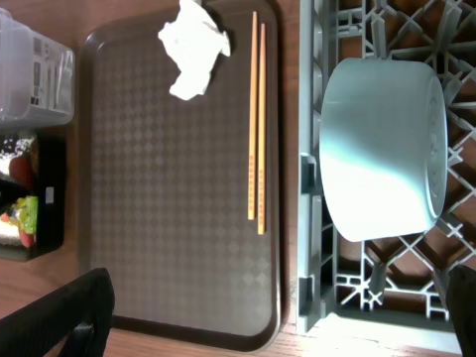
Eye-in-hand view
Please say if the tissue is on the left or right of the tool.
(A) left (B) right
(A)
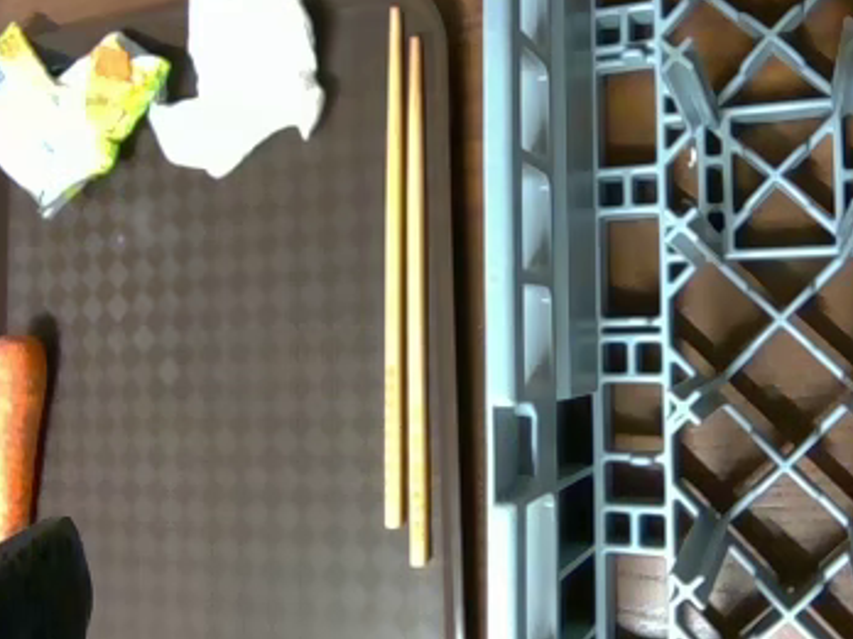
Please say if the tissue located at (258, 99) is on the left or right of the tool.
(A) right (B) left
(B)
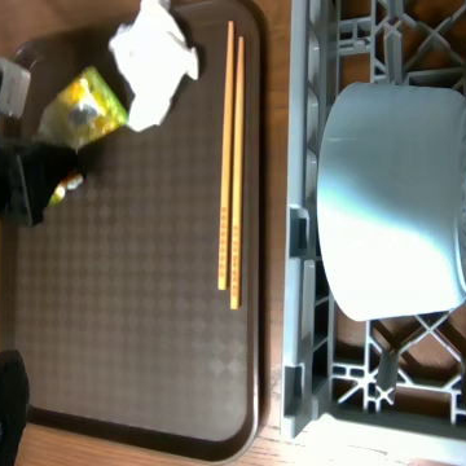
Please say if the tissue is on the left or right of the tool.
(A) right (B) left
(B)
